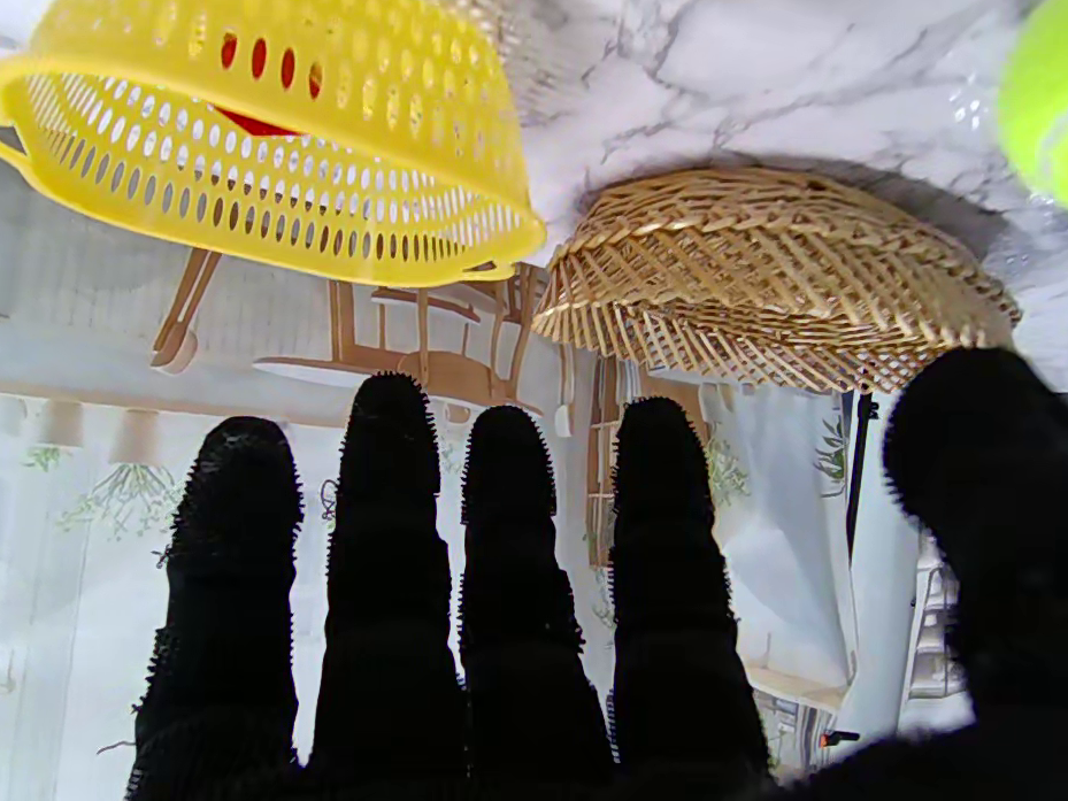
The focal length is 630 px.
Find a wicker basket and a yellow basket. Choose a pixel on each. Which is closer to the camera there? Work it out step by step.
Wicker basket: at (750, 276), depth ~ 27.3 cm
Yellow basket: at (377, 199), depth ~ 30.3 cm
Compare the depths: 27.3 < 30.3
Closer: wicker basket
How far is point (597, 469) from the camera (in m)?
1.025
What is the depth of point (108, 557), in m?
0.543
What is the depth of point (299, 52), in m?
0.154
